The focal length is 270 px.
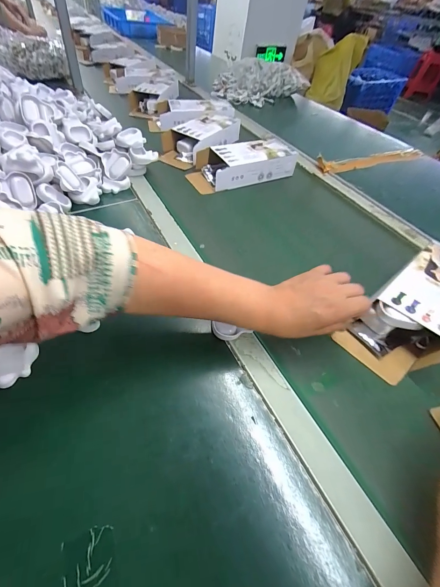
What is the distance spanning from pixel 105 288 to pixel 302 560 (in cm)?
30.1

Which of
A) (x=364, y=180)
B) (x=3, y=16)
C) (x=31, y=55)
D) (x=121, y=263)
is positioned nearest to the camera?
(x=121, y=263)

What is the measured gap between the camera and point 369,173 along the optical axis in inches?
29.16

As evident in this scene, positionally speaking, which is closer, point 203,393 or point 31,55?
point 203,393

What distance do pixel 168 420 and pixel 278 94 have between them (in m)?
1.20

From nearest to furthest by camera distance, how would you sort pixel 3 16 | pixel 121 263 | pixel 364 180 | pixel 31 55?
1. pixel 121 263
2. pixel 364 180
3. pixel 31 55
4. pixel 3 16

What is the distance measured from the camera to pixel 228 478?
0.879 feet

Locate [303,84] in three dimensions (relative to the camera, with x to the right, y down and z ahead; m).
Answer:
(0.295, -0.772, 1.098)

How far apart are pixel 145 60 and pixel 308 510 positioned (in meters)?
1.41

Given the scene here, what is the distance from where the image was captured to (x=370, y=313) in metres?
0.40

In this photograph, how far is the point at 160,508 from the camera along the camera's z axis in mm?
247

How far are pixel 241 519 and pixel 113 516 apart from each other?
12.1 cm

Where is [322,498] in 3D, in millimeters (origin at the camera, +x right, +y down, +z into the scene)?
(98, 202, 268)

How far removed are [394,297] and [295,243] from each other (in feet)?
0.81

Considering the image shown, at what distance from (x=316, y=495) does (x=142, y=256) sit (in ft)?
0.96

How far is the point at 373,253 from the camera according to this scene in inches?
22.84

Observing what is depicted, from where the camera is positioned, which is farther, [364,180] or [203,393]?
[364,180]

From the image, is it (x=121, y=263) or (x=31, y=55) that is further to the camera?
(x=31, y=55)

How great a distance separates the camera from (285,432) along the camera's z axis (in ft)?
1.00

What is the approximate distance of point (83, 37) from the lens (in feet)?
4.28

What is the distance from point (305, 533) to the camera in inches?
9.83

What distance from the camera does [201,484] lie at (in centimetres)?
26.2

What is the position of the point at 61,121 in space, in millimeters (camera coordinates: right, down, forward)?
(-340, -361, 557)
